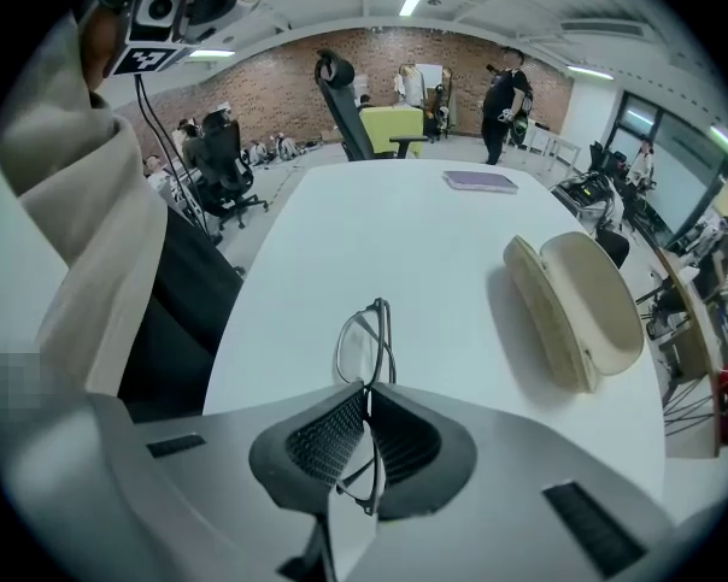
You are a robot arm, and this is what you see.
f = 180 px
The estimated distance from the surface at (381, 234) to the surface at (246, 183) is 84.4 inches.
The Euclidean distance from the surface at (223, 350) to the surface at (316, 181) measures 14.4 inches.
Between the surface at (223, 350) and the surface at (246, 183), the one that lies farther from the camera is the surface at (246, 183).
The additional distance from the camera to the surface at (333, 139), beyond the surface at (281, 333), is 123.3 inches.
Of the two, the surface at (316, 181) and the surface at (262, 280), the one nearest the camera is the surface at (262, 280).
